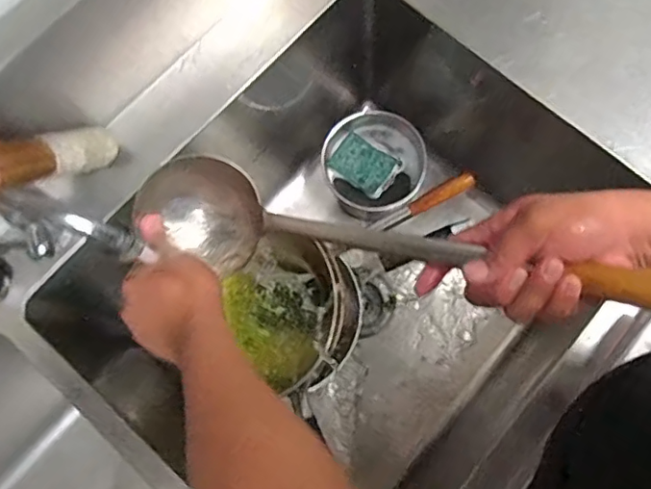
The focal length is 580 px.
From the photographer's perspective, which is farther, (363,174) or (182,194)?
(363,174)

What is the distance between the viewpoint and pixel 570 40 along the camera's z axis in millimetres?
719

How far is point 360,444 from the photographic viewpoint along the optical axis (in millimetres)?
971

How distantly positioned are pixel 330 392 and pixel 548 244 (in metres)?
0.65

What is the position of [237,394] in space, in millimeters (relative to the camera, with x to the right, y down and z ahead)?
(-65, 112, 443)

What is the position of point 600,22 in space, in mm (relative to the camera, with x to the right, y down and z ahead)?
(357, -287, 718)

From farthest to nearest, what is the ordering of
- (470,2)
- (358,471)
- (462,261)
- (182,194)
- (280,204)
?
1. (280,204)
2. (358,471)
3. (470,2)
4. (182,194)
5. (462,261)

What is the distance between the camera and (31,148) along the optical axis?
0.61 m

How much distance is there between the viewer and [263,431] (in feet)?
1.36

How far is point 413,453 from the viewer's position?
38.05 inches

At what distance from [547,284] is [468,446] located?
0.63 meters

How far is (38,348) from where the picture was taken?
0.68m

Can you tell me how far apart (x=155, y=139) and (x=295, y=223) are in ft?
1.06

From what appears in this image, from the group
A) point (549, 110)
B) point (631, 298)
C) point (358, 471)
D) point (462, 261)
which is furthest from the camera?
point (358, 471)

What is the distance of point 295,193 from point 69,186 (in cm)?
52.6

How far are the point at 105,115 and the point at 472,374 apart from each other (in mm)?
690

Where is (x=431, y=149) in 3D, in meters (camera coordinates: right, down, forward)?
(0.199, -0.177, 1.064)

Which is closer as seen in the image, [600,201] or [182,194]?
[600,201]

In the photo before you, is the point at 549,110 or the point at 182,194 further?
the point at 549,110

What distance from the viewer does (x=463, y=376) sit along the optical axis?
0.97 m

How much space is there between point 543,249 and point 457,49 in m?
0.44

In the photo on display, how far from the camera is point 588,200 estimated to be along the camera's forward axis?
0.41 metres

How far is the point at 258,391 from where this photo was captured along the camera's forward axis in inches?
17.92
